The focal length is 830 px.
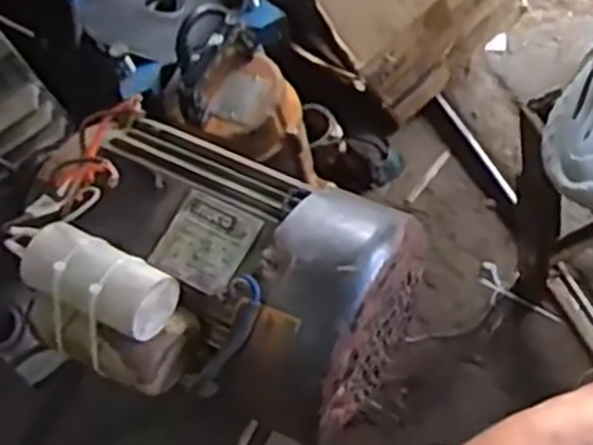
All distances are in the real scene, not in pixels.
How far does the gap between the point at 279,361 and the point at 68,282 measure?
0.491ft

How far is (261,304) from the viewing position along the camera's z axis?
23.11 inches

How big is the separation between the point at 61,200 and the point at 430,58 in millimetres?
671

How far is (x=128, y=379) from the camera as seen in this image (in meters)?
0.602

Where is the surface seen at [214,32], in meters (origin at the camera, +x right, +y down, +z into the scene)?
(-0.080, -0.197, 0.900)

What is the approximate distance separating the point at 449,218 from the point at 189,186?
59.4 cm

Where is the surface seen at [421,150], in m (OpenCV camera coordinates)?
(0.186, -0.105, 1.206)

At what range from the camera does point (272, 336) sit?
1.936 ft

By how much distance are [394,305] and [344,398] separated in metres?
0.078

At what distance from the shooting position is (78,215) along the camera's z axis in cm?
64.5

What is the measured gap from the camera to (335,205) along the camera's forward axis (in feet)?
2.043

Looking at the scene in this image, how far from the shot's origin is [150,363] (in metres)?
0.593

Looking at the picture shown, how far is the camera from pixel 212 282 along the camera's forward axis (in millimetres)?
617

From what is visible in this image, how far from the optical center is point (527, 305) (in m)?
1.072

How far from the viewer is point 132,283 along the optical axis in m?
0.575

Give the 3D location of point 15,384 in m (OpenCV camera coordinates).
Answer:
(-0.281, 0.168, 0.925)
